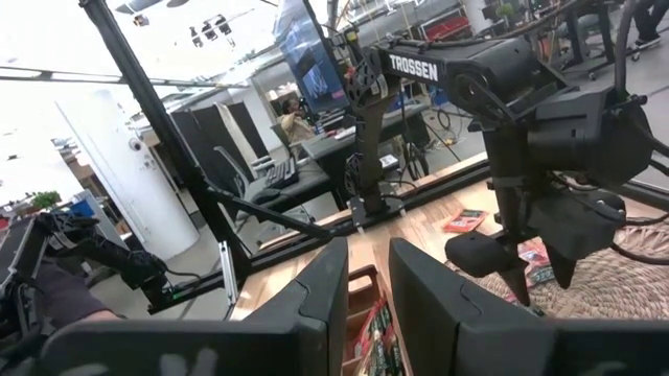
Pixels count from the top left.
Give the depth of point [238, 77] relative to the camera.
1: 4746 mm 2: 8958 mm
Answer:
1
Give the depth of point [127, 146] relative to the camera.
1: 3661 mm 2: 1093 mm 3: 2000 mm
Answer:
1
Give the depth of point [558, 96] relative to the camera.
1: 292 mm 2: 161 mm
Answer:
1
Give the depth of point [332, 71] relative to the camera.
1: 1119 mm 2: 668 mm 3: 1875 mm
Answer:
1
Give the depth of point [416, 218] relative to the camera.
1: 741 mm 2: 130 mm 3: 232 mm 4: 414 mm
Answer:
1
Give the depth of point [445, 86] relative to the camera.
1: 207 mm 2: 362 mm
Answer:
2
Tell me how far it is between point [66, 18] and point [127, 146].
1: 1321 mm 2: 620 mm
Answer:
1
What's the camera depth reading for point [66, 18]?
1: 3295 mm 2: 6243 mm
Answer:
1
